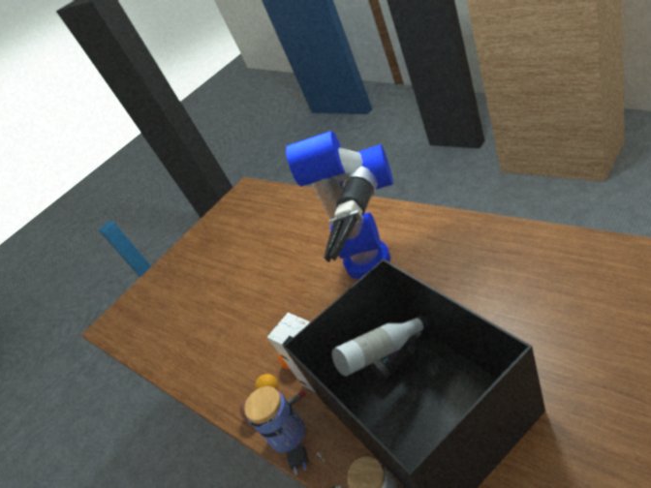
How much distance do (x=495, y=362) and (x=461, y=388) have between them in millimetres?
112

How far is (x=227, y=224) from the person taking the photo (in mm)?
1981

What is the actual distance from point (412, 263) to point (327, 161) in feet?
1.395

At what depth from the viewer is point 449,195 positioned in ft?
9.118

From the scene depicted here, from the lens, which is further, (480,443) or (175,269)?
(175,269)

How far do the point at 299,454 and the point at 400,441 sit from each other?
22.3cm

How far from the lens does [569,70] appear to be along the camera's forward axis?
7.015ft

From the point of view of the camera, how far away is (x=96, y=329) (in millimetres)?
1799

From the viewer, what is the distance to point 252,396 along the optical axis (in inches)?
44.68

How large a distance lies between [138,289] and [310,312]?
2.501ft

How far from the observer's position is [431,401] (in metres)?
1.120

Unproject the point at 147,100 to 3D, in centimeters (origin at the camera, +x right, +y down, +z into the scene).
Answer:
(-91.0, -73.7, 267.4)

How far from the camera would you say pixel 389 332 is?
3.575 feet

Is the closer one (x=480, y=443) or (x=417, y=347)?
(x=480, y=443)

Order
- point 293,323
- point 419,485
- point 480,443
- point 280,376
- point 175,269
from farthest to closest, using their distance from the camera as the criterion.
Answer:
point 175,269, point 280,376, point 293,323, point 480,443, point 419,485

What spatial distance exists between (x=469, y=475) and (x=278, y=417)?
400mm

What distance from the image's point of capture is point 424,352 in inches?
47.90

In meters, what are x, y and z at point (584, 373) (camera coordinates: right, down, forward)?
(0.526, 0.262, 1.039)

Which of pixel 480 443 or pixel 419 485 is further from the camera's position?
pixel 480 443

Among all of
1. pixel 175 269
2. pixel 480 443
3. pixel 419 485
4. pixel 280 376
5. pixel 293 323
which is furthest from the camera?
pixel 175 269

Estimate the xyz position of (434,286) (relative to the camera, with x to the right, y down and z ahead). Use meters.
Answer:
(0.288, 0.111, 1.360)

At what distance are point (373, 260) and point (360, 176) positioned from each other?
1.031 feet

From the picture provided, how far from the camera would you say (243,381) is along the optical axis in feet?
4.496
